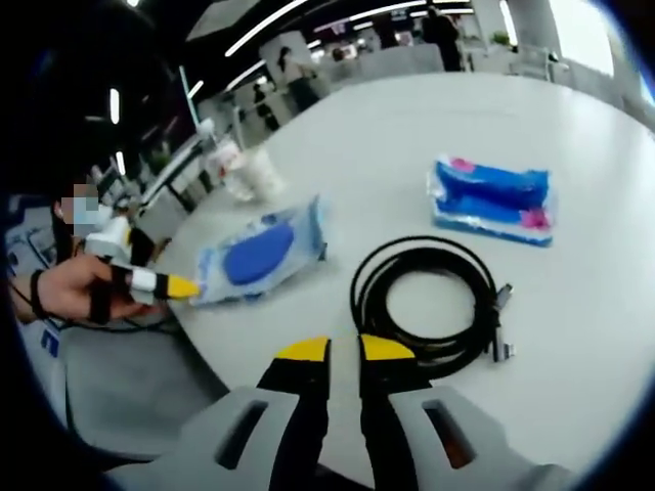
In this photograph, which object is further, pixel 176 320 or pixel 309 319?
pixel 176 320

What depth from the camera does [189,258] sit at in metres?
0.347

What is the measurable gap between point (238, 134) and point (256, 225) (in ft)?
4.485

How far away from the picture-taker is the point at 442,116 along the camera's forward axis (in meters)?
0.347

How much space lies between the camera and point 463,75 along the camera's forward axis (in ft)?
1.901

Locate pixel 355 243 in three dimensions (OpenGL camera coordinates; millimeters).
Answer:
(19, -4, -218)

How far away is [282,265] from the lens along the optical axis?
0.739ft

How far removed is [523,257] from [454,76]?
0.875 meters

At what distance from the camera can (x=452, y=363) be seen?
0.345 ft

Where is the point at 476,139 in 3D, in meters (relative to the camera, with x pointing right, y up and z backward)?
(0.217, 0.156, -0.260)

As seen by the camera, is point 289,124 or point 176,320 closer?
point 176,320

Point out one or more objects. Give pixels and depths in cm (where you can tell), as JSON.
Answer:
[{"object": "blue oval lid", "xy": [261, 251], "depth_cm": 24.7}, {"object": "small blue packet", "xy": [491, 199], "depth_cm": 17.0}, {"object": "coiled black cable", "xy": [425, 297]}]

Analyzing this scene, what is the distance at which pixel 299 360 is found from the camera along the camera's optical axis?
77mm

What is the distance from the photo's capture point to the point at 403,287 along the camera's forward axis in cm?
16.7

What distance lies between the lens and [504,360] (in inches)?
3.49

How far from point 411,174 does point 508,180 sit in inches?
4.94

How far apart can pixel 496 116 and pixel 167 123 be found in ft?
3.159
